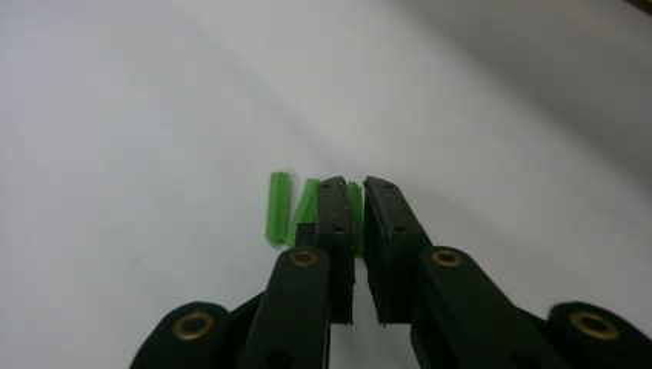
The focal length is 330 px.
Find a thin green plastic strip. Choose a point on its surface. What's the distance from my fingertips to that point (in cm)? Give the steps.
Where the fingertips would meet: at (351, 210), depth ≈ 11.2 cm
Thin green plastic strip: at (279, 182), depth ≈ 11.9 cm
Ahead = object depth - fingertip depth = 11.9 - 11.2 = 0.7 cm
Right of the fingertips ≈ -2.5 cm
Down from the fingertips ≈ -0.9 cm
Total distance = √(ahead² + right² + down²) = √(0.7² + (-2.5)² + (-0.9)²) = 2.7 cm
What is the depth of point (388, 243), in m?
0.078
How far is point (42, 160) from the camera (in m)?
0.133
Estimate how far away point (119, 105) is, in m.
0.137
